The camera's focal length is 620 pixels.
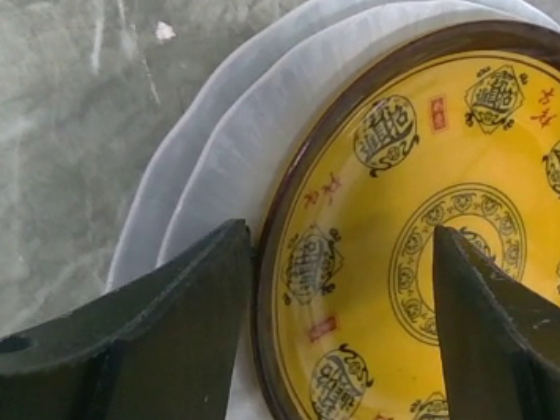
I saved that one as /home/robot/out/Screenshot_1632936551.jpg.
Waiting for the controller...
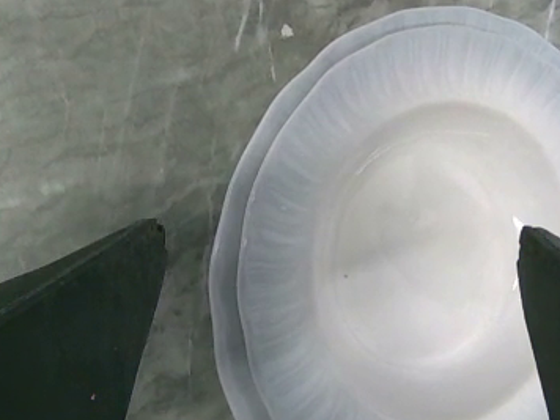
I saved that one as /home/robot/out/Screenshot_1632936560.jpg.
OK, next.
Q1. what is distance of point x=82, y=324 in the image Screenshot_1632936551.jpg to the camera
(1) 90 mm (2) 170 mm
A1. 1

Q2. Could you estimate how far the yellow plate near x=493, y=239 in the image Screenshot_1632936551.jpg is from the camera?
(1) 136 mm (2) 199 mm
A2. 2

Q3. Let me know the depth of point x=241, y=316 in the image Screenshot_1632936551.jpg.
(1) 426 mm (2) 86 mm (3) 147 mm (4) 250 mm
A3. 3

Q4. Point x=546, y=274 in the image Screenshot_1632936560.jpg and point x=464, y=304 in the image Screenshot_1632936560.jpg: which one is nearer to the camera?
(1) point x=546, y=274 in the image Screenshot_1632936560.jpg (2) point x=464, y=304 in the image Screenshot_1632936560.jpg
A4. 1

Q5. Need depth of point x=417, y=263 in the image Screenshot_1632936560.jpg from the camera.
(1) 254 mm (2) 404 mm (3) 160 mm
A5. 1

